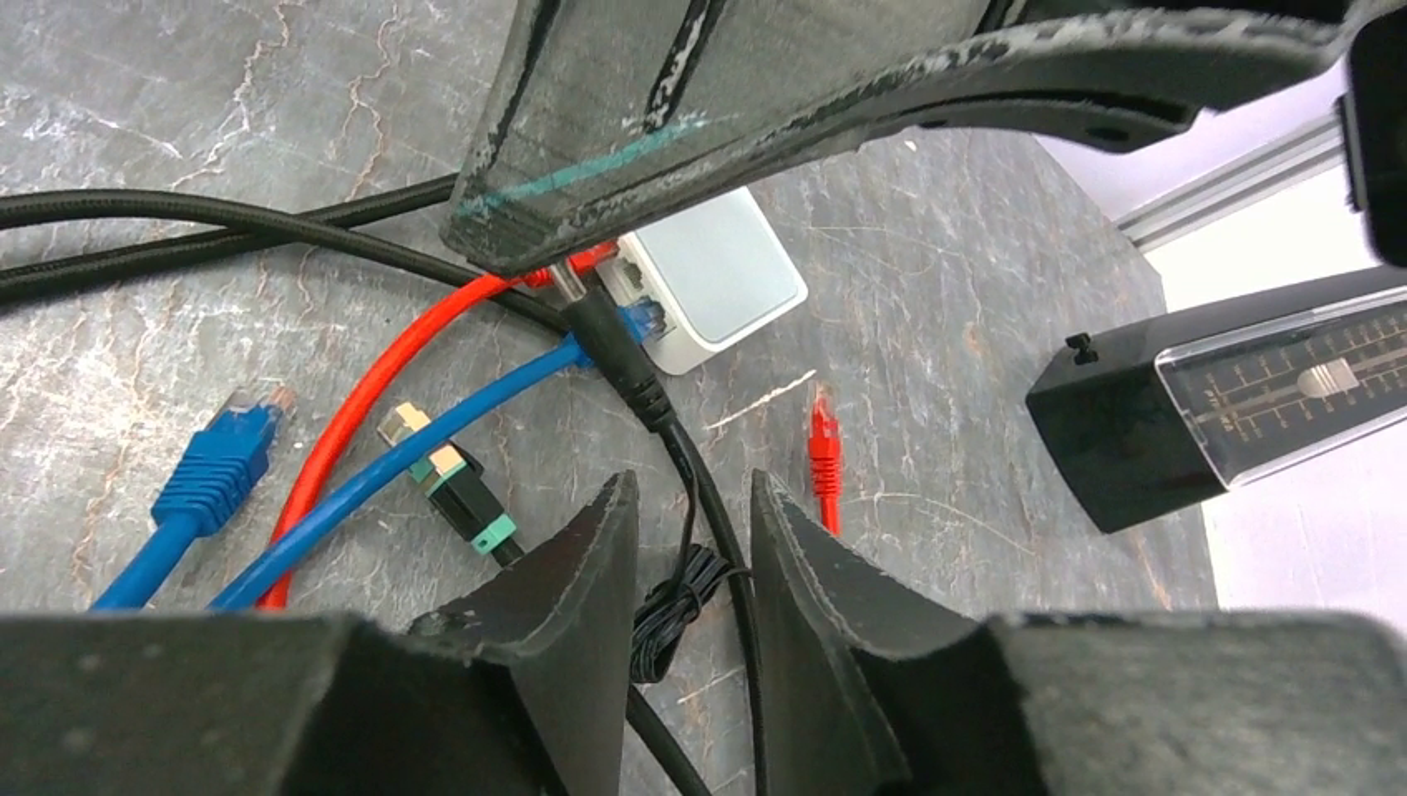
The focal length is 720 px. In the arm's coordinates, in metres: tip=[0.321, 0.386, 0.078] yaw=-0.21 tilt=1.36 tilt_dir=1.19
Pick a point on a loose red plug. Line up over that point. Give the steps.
Loose red plug: at (822, 451)
Where the gripper would land: (538, 542)
Error right in the picture ≈ 0.100 m
Error up in the picture ≈ 0.044 m
Picture right, in the arm's axes = (cos(yaw), sin(yaw)) = (cos(-0.21), sin(-0.21)) = (0.978, -0.208)
Picture up, in the arm's axes = (-sin(yaw), cos(yaw)) = (0.208, 0.978)
Move = error right · picture right + error up · picture up = 0.100 · (0.978, -0.208) + 0.044 · (0.208, 0.978) = (0.107, 0.022) m
New position = tip + move = (0.321, 0.386) + (0.107, 0.022) = (0.428, 0.408) m
Length of the move = √(0.107² + 0.022²) = 0.109 m
Lined up to begin with (within 0.02 m)? 0.109 ≥ 0.02, so no
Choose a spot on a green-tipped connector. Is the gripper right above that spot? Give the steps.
Green-tipped connector: at (452, 491)
Where the gripper would land: (538, 542)
Error right in the picture ≈ -0.030 m
Error up in the picture ≈ 0.006 m
Picture right, in the arm's axes = (cos(yaw), sin(yaw)) = (cos(-0.21), sin(-0.21)) = (0.978, -0.208)
Picture up, in the arm's axes = (-sin(yaw), cos(yaw)) = (0.208, 0.978)
Move = error right · picture right + error up · picture up = -0.030 · (0.978, -0.208) + 0.006 · (0.208, 0.978) = (-0.028, 0.012) m
New position = tip + move = (0.321, 0.386) + (-0.028, 0.012) = (0.293, 0.398) m
Length of the move = √((-0.028)² + 0.012²) = 0.030 m
Lined up (within 0.02 m)? 0.030 ≥ 0.02, so no
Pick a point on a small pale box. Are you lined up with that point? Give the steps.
Small pale box: at (717, 276)
Where the gripper would land: (538, 542)
Error right in the picture ≈ 0.046 m
Error up in the picture ≈ 0.094 m
Picture right, in the arm's axes = (cos(yaw), sin(yaw)) = (cos(-0.21), sin(-0.21)) = (0.978, -0.208)
Picture up, in the arm's axes = (-sin(yaw), cos(yaw)) = (0.208, 0.978)
Move = error right · picture right + error up · picture up = 0.046 · (0.978, -0.208) + 0.094 · (0.208, 0.978) = (0.065, 0.082) m
New position = tip + move = (0.321, 0.386) + (0.065, 0.082) = (0.386, 0.468) m
Length of the move = √(0.065² + 0.082²) = 0.105 m
Lined up (within 0.02 m)? 0.105 ≥ 0.02, so no
